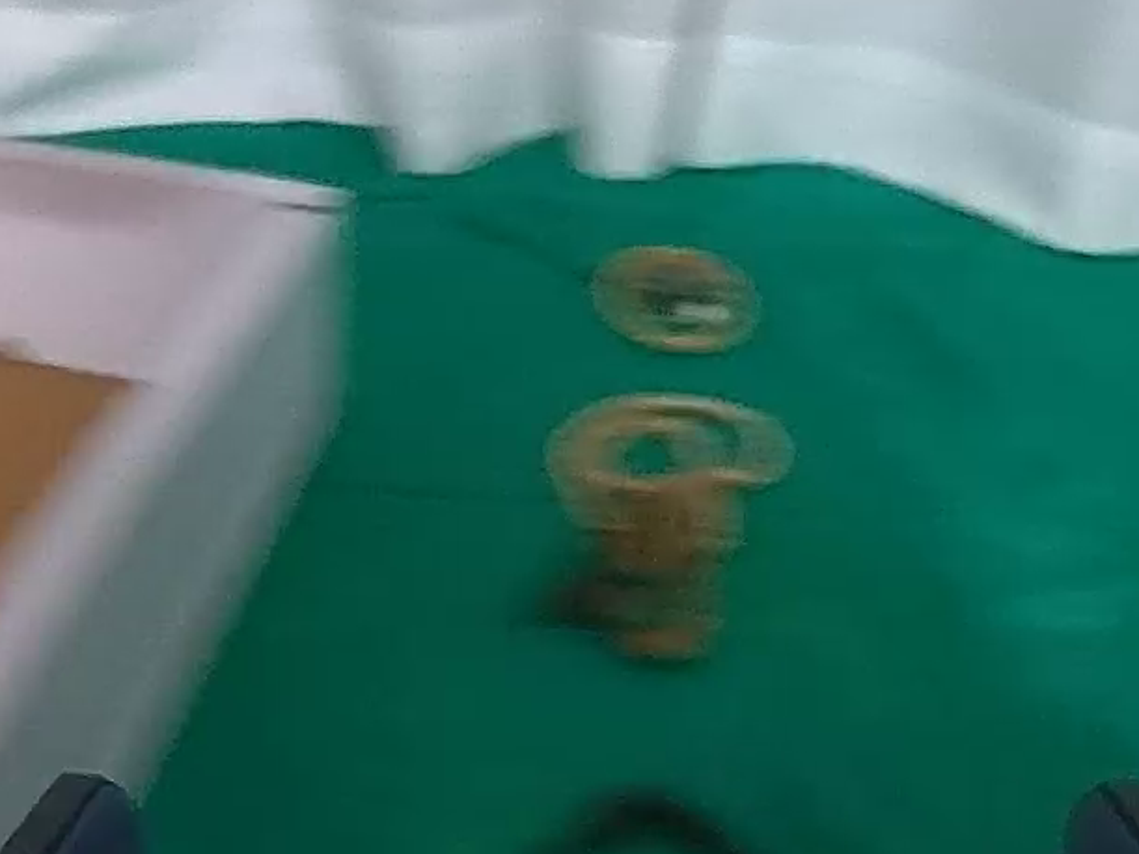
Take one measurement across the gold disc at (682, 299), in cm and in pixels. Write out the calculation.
Physical size ≈ 8.6 cm
Edge pixels: (591, 292), (754, 306)
Apparent size = √((754 − 591)² + (306 − 292)²) = 164 px
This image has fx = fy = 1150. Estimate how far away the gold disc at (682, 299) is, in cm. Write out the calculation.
Distance = focal length × physical size ÷ apparent size = 1150 × 8.6 ÷ 164 = 60.3 cm
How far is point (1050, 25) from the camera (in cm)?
65.7
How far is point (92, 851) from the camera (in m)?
0.096
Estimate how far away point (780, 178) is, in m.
0.728
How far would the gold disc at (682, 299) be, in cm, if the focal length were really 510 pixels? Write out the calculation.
Distance = focal length × physical size ÷ apparent size = 510 × 8.6 ÷ 164 = 26.7 cm
